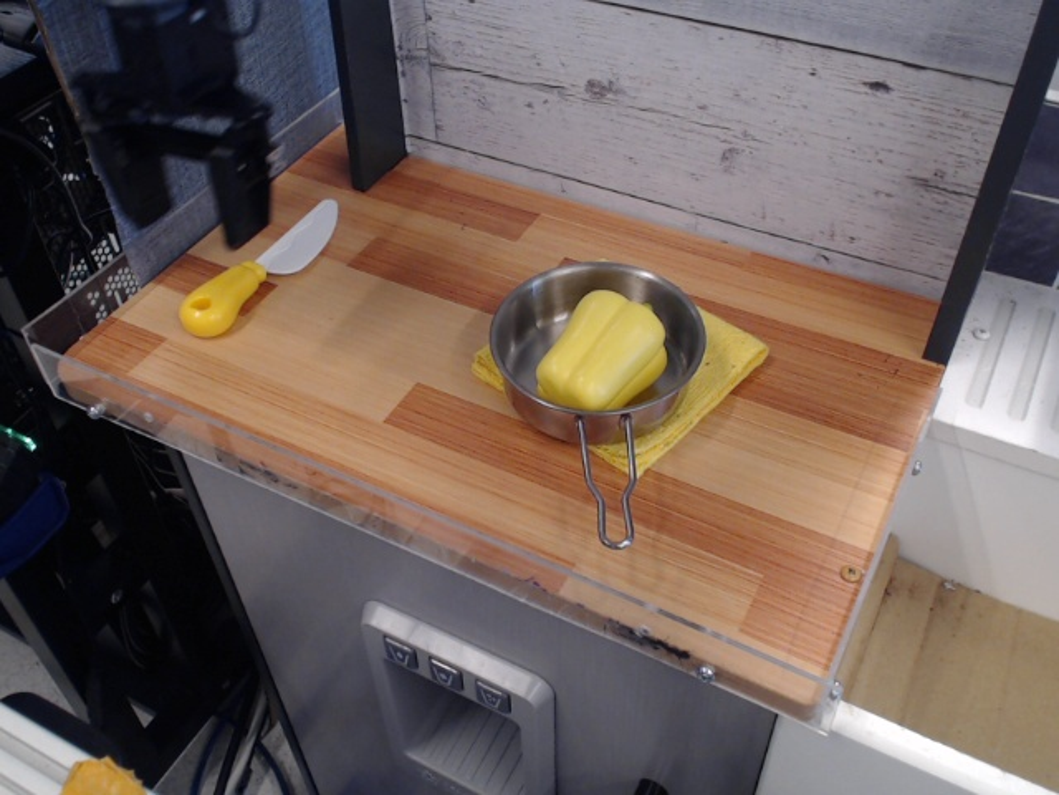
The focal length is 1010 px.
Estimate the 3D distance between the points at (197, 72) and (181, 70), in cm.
1.1
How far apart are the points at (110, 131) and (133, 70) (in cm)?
3.9
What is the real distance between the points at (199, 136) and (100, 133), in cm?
4.4
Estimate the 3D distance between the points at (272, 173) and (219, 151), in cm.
2.3
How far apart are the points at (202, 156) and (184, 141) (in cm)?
1.0
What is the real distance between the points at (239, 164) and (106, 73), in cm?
8.3
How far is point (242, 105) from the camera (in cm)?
42.6
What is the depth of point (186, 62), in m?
0.419
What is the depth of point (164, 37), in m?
0.404
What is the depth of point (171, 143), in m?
0.444
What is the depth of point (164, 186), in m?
0.486
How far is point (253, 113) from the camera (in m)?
0.420
